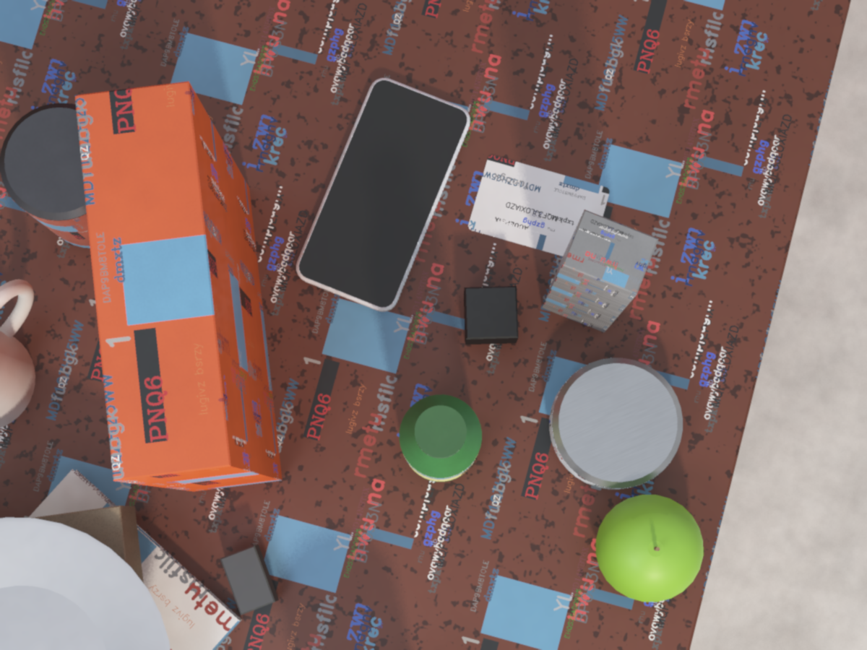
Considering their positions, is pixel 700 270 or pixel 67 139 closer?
pixel 67 139

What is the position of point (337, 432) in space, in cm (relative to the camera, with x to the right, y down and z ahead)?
(-6.4, 7.2, 108.9)

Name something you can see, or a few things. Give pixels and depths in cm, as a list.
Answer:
- box (175, 293): 82.9 cm
- cube (490, 315): 106.4 cm

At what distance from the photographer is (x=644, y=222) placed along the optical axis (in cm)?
110.6

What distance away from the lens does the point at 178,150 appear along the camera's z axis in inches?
32.99

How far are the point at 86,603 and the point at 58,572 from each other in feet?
0.084

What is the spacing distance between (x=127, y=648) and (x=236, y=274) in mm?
242

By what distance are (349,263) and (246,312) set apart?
0.418 ft

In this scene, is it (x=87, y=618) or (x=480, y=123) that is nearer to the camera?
(x=87, y=618)

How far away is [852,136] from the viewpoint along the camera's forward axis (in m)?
1.869

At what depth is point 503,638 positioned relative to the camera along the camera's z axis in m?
1.073

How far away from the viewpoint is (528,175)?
110.9 centimetres

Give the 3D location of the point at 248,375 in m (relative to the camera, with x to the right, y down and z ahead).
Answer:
(-0.108, 0.030, 0.957)

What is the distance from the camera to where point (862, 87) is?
1876 millimetres

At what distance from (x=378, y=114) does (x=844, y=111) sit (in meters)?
0.925

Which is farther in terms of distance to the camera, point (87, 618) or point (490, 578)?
point (490, 578)

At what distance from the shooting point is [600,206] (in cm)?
110.7

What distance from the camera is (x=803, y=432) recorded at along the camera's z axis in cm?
182.8
